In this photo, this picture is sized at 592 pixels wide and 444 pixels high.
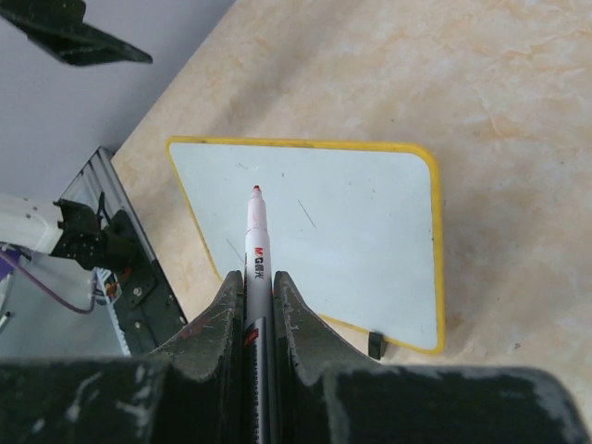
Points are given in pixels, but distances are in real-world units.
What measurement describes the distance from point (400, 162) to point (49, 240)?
50.3 centimetres

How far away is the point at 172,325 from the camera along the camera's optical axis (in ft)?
1.937

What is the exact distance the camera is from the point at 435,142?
469 mm

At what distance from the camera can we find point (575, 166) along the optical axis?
0.391m

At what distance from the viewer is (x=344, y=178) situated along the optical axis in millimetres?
317

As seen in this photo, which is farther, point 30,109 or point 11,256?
point 11,256

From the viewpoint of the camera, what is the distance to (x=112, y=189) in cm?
78.2

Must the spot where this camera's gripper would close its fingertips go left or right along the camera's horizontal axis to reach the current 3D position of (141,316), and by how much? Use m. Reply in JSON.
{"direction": "left", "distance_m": 0.235}

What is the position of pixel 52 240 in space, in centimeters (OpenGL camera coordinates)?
(-34.8, -2.6, -54.9)

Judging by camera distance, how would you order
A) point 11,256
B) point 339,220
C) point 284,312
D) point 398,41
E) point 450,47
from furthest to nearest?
point 11,256 > point 398,41 > point 450,47 > point 339,220 > point 284,312

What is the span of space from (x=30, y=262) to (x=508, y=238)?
922 millimetres

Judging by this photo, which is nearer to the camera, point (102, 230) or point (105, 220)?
point (102, 230)

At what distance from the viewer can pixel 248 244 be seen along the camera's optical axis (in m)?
0.151

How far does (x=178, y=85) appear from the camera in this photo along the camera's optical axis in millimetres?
774

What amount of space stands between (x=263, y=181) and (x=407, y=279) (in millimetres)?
157

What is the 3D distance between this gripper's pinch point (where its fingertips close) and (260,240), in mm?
15

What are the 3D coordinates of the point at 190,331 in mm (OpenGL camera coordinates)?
(-24, -25, -89)

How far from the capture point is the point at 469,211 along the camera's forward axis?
42.7 cm

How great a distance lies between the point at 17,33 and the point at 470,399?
84.8 cm

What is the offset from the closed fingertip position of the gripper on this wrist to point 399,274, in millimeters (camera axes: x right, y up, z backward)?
(98, -22, -189)

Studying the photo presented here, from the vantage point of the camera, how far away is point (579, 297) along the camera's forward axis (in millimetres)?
359

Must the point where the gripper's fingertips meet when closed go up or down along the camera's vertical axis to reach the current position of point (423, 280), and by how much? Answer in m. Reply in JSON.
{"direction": "down", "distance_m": 0.026}

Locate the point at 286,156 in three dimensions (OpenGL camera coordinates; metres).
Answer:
(-0.009, 0.056, -0.345)

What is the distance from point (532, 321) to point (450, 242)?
0.103 meters

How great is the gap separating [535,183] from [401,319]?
0.625 feet

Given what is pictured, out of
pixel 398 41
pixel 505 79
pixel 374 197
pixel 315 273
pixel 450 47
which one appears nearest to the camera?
pixel 374 197

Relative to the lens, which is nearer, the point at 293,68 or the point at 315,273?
the point at 315,273
